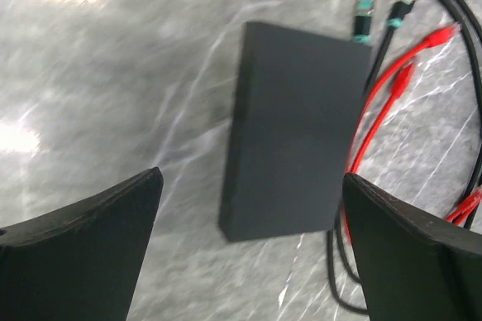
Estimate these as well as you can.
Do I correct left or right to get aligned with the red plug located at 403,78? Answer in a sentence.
Relative to the end effector, the red plug located at 403,78 falls on the right.
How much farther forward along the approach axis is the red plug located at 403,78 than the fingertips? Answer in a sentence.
Only counting the approach direction, the red plug located at 403,78 is forward of the fingertip plane by 14.8 cm.
